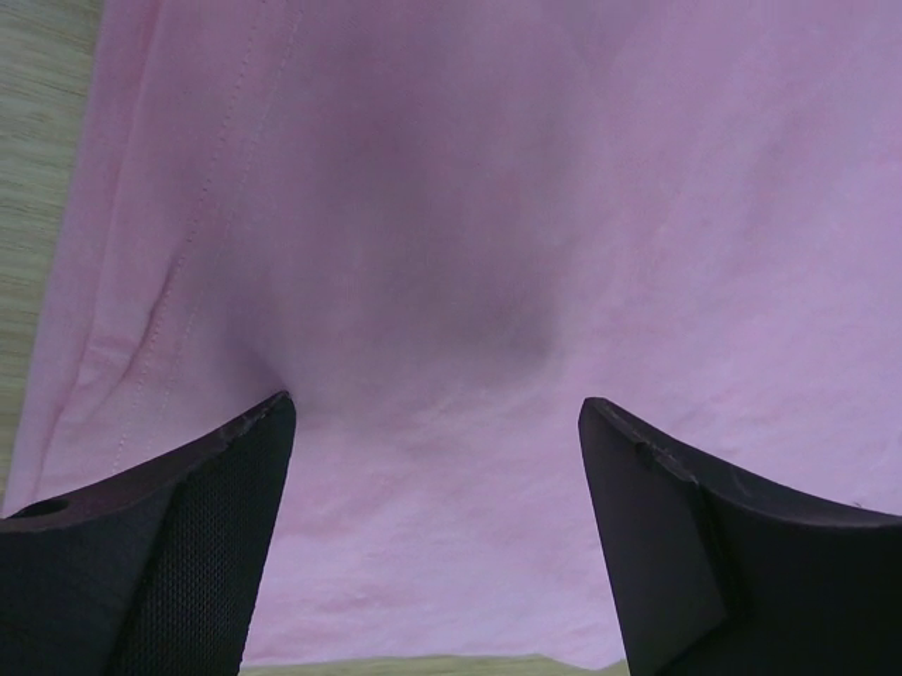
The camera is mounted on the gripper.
gripper tip distance to the pink cloth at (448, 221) - 4.9 cm.
